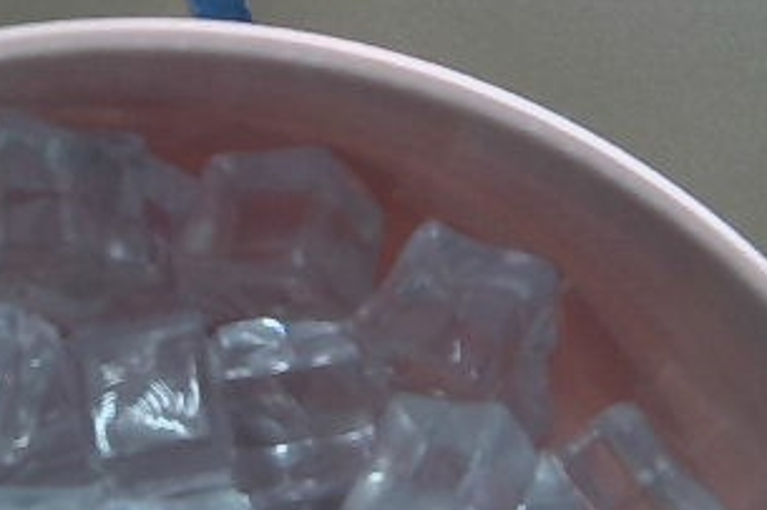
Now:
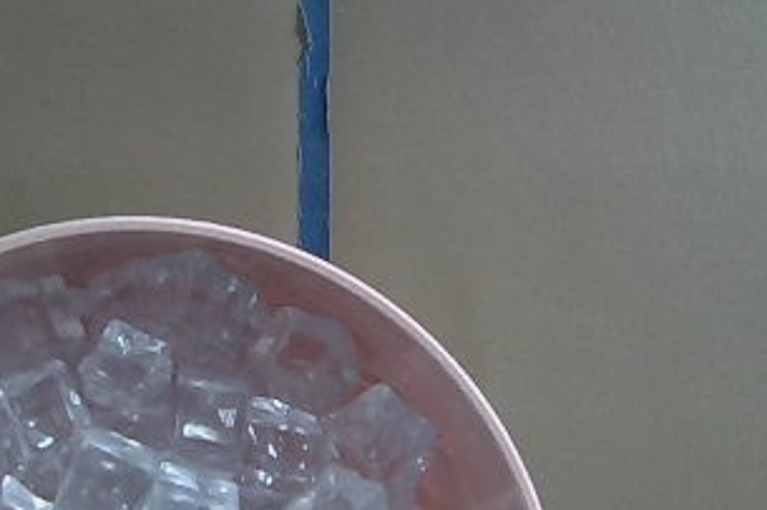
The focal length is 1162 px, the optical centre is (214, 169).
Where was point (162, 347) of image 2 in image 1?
[9, 314]
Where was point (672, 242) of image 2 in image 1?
out of view
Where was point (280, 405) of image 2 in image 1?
[269, 326]
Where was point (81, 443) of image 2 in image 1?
out of view
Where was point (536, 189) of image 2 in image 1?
out of view
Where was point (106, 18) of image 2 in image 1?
out of view
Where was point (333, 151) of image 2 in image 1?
out of view
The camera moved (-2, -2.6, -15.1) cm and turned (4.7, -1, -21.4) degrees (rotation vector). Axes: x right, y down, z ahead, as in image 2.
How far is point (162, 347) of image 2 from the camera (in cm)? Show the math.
In image 1: (9, 314)
Lens distortion: small
With the camera's turn undone = (9, 314) rotated by (-4.7, 1, 21.4) degrees = (-29, 327)
Disparity in x = -29 - 162 = -191 px
Pixels from centre = -29 - 214 = -243 px
Depth = (focal length × move right - pixels from centre × move ahead) / disparity = (1162 × (-2) - (-243) × (-15.1)) / (-191) = (-2324 - 3669.3) / (-191) = -5993.3 / (-191) = 31.4 cm
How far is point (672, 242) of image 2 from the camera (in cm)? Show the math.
In image 1: out of view, so can't triangulate
Estimated depth ≈ 37.2 cm
